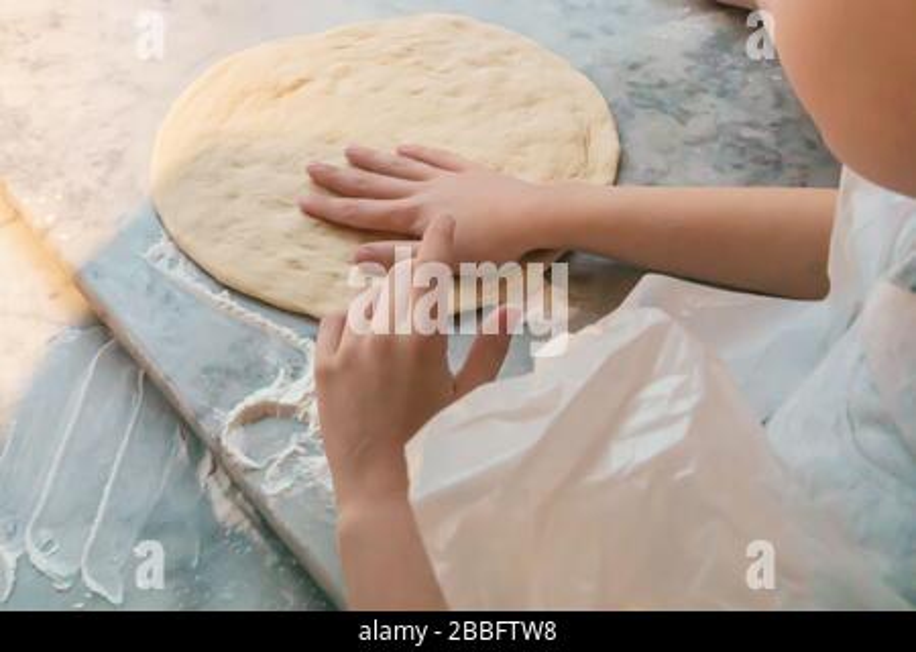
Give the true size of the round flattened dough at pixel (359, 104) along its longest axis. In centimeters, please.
27.0

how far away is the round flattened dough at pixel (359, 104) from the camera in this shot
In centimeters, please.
110.7

